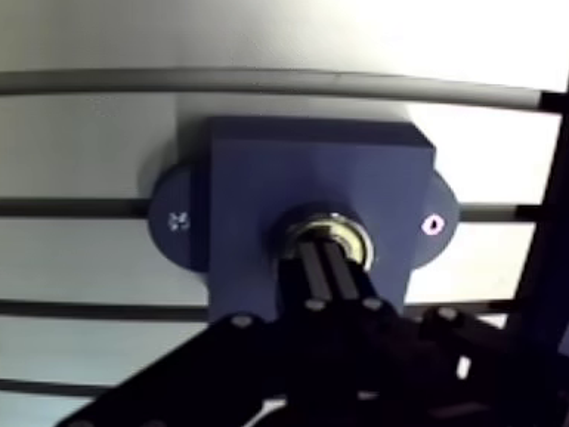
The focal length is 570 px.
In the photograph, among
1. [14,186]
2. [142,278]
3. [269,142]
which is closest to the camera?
[269,142]

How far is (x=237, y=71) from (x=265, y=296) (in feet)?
0.261

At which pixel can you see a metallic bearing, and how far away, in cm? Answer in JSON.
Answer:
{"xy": [330, 234], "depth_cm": 18.4}

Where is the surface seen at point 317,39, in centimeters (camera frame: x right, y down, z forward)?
(1.2, -5.9, 18.6)

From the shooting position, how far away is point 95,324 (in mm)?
233

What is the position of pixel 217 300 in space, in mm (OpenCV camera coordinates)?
(-23, 31, 198)

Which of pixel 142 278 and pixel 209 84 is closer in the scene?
pixel 209 84

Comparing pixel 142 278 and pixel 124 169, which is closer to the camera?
pixel 124 169

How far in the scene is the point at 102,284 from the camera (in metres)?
0.223

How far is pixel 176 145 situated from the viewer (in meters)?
0.199

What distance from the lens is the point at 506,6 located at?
18.7 centimetres

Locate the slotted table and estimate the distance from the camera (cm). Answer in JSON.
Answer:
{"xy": [8, 120], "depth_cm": 18.5}

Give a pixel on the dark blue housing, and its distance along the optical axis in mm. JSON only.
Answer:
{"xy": [303, 172], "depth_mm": 182}

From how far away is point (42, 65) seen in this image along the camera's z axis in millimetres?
178

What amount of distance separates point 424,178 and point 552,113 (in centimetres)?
7.3

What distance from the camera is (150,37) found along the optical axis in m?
0.179

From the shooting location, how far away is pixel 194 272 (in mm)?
225

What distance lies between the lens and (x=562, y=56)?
19.8 centimetres

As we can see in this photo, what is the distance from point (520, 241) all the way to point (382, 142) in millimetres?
98

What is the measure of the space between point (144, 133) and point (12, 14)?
6.4cm
